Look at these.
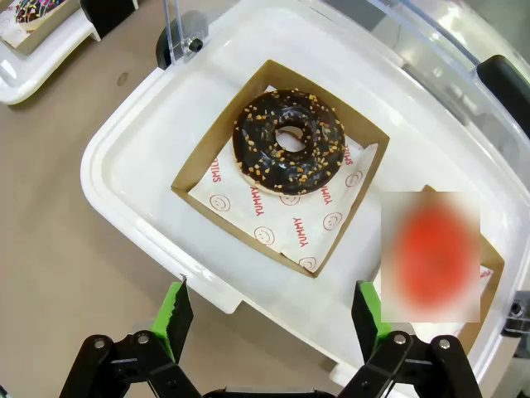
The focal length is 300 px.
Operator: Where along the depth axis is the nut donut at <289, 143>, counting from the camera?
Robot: about 244 millimetres
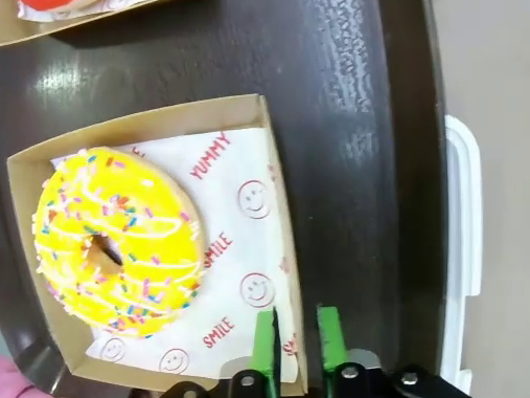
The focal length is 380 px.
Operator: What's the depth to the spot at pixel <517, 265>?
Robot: about 335 millimetres
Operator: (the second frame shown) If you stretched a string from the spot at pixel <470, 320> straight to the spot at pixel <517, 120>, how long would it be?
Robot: about 219 millimetres
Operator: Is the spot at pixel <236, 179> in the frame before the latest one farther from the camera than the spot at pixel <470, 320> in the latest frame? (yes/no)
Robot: no
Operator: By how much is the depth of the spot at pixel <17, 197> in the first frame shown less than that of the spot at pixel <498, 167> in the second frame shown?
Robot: 96 millimetres
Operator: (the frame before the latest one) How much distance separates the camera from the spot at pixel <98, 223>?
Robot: about 235 millimetres
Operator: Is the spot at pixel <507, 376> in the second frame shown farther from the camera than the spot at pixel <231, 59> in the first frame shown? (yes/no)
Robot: yes
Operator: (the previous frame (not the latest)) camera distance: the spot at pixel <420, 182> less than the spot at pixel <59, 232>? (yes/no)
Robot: no
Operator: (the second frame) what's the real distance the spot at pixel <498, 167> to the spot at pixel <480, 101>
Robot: about 67 millimetres
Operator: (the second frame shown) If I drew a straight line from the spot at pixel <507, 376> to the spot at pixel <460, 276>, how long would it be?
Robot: about 177 millimetres
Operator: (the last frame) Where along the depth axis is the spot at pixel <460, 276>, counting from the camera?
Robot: about 332 millimetres
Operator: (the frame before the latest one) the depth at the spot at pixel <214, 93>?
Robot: about 256 millimetres
